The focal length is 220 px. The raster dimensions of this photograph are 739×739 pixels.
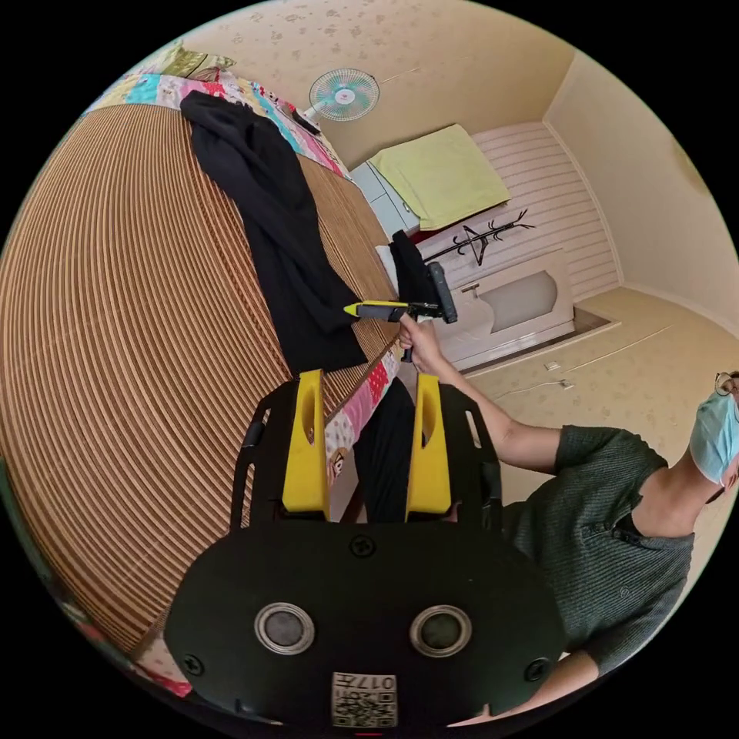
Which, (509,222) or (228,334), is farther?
(509,222)

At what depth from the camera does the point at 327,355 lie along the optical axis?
1.353ft

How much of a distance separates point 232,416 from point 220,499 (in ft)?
0.339

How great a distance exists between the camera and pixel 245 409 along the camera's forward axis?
260mm

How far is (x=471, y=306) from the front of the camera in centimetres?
233.7

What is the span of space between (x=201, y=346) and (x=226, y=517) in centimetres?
21.4

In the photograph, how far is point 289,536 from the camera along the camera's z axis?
47 millimetres

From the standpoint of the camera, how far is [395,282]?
96.8 centimetres

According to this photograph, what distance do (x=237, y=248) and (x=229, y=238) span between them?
0.027 m

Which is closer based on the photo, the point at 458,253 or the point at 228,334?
the point at 228,334

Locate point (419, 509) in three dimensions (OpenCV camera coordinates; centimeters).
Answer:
(1.5, 4.3, 6.2)

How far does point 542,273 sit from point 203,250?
2868 millimetres

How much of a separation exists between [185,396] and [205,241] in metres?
0.258

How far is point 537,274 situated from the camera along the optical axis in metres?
1.867

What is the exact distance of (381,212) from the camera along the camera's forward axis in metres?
1.774

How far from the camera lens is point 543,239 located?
1.650 m

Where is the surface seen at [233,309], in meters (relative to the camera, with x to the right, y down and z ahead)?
(-0.214, -0.105, 0.286)

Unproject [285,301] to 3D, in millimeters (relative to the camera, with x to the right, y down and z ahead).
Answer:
(-159, -141, 367)

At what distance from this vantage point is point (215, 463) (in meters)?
0.203

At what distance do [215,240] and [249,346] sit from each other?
0.678ft

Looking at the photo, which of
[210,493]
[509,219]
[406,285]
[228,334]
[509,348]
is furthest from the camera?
[509,348]

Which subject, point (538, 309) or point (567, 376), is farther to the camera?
point (538, 309)

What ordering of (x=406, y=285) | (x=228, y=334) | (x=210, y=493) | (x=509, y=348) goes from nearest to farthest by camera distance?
(x=210, y=493) < (x=228, y=334) < (x=406, y=285) < (x=509, y=348)
